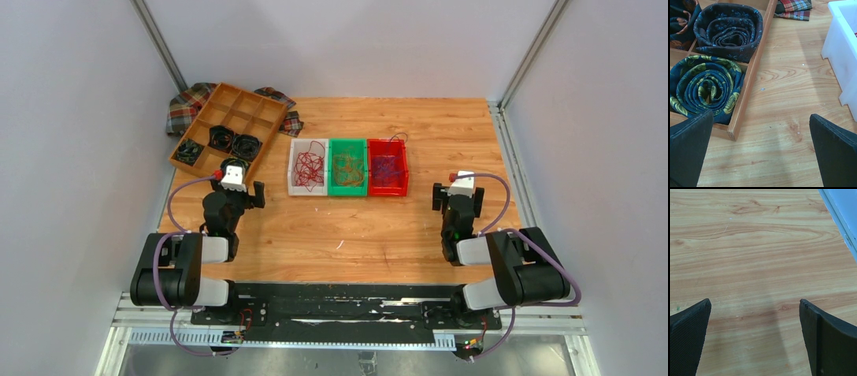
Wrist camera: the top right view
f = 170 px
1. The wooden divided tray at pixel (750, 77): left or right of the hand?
left
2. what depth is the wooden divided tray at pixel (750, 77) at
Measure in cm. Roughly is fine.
21
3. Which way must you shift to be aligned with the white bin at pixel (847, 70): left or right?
right
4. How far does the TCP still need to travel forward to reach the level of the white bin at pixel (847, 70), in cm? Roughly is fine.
9
